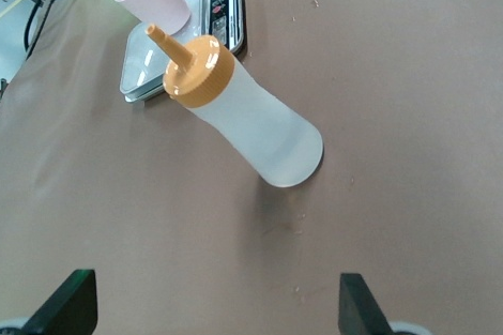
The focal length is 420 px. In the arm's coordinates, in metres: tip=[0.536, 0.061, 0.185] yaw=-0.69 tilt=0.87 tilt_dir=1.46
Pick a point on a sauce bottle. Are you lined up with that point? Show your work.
Sauce bottle: pixel (241, 116)
Going straight down, the gripper lands at: (376, 330)
Offset right in the picture ≈ -0.039 m
Offset up in the picture ≈ 0.138 m
Picture right, in the arm's axes = (cos(yaw), sin(yaw)) = (cos(-0.69), sin(-0.69)) = (0.771, -0.637)
Picture up, in the arm's axes = (-sin(yaw), cos(yaw)) = (0.637, 0.771)
Move = offset right · picture right + offset up · picture up = -0.039 · (0.771, -0.637) + 0.138 · (0.637, 0.771) = (0.058, 0.131) m
Target = tip + move = (0.536, 0.061) + (0.058, 0.131) = (0.594, 0.192) m
Length of the move = √(0.058² + 0.131²) = 0.143 m
Lined up (within 0.02 m)? 0.143 ≥ 0.02, so no
